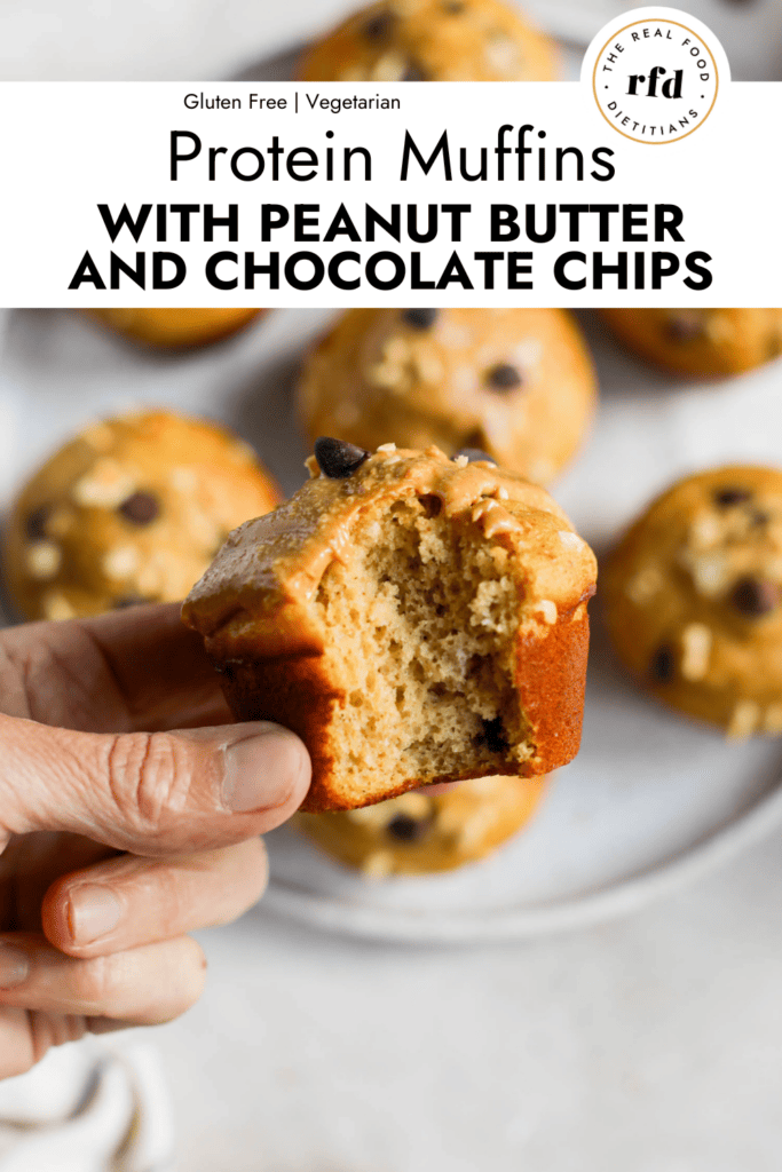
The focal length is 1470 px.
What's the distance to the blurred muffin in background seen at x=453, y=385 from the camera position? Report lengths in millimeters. Approximately 348 millimeters.
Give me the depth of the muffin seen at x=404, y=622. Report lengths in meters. That's 0.242 meters.
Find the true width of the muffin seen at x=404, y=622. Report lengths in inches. That'd be about 2.5 inches.
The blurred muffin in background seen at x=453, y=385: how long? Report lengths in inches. Probably 2.8 inches.
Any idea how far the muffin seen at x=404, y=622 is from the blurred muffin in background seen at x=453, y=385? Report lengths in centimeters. Best guess: 11.9 centimeters.
